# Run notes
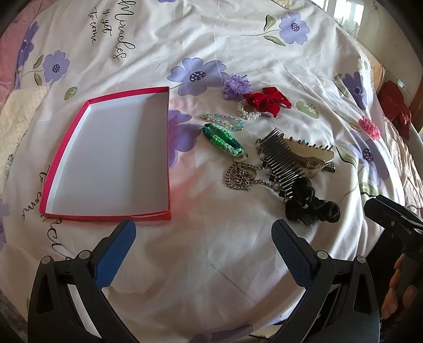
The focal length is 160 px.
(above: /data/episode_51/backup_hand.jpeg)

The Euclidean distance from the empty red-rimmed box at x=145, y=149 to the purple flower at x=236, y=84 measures 0.240 m.
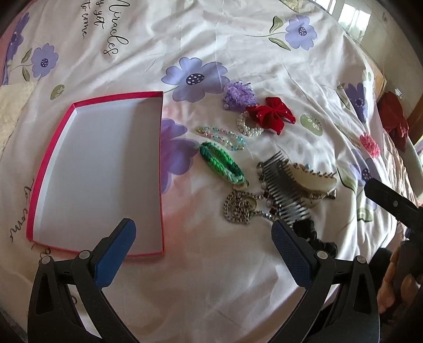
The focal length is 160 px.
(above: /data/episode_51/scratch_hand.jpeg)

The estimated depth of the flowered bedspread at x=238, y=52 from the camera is 0.381 m.
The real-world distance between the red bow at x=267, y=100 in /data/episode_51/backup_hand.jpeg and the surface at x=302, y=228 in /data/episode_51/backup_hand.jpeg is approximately 0.256 m.
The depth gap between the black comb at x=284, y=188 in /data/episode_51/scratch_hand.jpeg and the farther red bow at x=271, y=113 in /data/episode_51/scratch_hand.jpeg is 0.072 m.
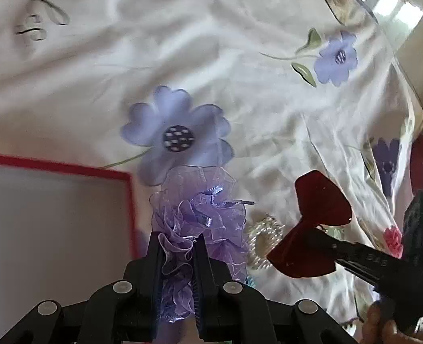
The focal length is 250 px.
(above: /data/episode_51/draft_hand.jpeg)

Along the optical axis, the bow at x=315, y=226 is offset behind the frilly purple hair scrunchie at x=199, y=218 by 0.163 m.
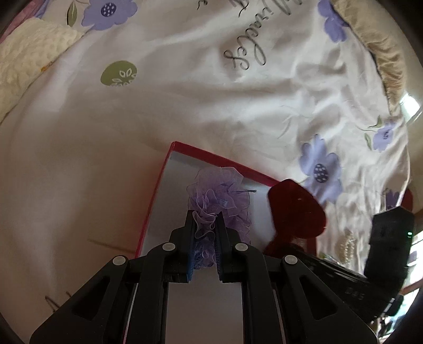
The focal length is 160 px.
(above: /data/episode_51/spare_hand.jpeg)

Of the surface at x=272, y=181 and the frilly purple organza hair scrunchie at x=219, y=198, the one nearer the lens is the frilly purple organza hair scrunchie at x=219, y=198.
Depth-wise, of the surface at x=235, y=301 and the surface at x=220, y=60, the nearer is the surface at x=235, y=301.
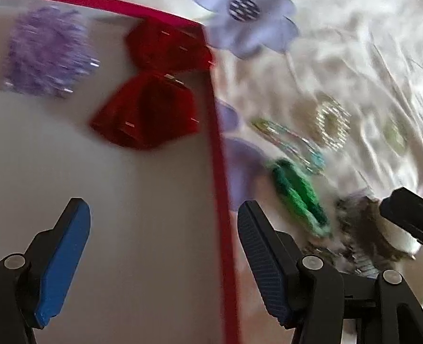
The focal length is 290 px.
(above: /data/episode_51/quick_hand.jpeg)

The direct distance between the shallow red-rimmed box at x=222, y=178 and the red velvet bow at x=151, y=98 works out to 0.080 m.
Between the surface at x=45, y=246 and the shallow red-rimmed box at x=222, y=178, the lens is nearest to the surface at x=45, y=246.
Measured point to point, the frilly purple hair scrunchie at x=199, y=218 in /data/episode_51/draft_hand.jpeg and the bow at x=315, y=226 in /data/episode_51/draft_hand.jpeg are 0.213 m apart.
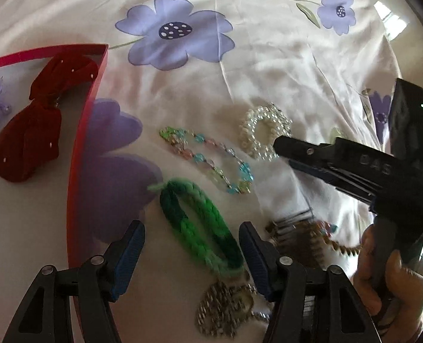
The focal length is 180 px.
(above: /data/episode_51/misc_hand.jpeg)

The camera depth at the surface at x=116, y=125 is 0.136 m.
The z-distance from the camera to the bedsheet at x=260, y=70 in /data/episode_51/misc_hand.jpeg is 0.218 m.
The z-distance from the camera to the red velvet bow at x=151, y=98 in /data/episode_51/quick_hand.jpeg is 0.211 m.
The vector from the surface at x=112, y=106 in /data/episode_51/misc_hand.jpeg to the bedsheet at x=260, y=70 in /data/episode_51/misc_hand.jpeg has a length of 0.190 m.
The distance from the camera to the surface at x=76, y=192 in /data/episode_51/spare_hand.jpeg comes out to 0.120 m.
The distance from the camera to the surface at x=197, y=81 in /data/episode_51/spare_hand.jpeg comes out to 0.209 m.
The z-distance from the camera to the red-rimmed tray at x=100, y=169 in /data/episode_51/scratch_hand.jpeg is 0.211 m.
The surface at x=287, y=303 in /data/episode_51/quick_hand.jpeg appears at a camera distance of 0.074 m.
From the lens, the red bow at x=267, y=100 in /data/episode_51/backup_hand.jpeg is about 0.296 m away.
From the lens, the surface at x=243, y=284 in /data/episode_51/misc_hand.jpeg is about 0.121 m away.
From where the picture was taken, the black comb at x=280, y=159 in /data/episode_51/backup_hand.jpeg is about 0.219 m away.
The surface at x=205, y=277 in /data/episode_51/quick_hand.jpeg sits 0.194 m from the camera.
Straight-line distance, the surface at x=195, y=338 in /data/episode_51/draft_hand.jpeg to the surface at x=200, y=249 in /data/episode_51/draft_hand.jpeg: 0.163 m.
